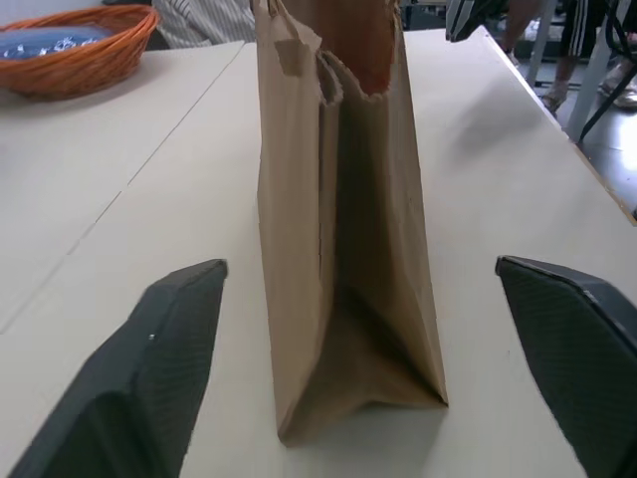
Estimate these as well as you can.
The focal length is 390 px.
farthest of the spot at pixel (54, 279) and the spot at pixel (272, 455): the spot at pixel (54, 279)
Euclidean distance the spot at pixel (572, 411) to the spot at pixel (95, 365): 84 millimeters
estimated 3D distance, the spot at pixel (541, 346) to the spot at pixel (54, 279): 317 millimeters
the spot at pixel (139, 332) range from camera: 64 millimeters
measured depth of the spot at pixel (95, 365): 61 millimeters
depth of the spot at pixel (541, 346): 83 millimeters
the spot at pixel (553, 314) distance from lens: 79 millimeters
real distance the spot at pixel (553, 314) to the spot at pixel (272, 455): 140 millimeters
